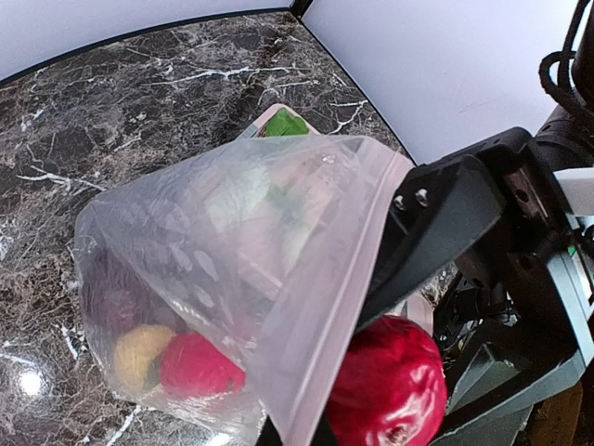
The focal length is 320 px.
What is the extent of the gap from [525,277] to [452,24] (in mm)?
612

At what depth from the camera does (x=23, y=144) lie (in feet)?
1.024

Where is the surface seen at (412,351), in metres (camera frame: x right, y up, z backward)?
(0.043, -0.044, -0.100)

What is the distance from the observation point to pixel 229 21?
0.547m

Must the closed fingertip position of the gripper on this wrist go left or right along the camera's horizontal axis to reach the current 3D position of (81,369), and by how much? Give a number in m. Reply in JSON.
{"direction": "left", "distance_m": 0.233}

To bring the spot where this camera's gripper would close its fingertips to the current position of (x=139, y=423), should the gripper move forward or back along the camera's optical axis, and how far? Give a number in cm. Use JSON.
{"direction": "back", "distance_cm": 2.0}

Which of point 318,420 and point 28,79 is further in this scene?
point 28,79

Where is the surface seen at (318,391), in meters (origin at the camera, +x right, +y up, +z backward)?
(0.008, -0.044, -0.077)

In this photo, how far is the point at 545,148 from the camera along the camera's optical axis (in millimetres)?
112

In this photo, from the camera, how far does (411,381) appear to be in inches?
3.59

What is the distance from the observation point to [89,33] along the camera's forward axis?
391 millimetres

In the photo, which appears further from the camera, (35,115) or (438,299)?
(438,299)

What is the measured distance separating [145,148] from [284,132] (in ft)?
0.626

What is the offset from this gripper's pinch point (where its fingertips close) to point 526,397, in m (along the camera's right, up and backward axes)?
(0.096, -0.018, -0.001)

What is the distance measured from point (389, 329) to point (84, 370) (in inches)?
13.28

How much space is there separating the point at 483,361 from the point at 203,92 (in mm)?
493

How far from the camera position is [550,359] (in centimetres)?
9.5

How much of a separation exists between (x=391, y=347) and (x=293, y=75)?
572 mm

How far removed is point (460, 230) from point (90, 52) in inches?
21.92

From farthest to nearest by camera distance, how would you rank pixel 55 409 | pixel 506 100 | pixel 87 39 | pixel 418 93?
pixel 418 93
pixel 506 100
pixel 87 39
pixel 55 409

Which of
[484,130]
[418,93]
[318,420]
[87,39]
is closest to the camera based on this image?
[318,420]

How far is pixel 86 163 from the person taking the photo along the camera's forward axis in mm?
350

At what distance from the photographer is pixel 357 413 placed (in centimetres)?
8.8

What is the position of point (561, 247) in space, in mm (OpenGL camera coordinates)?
(99, -8, -86)

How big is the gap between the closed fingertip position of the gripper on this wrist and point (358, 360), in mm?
24

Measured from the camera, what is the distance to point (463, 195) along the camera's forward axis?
0.088 m

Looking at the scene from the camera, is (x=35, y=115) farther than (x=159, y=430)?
Yes
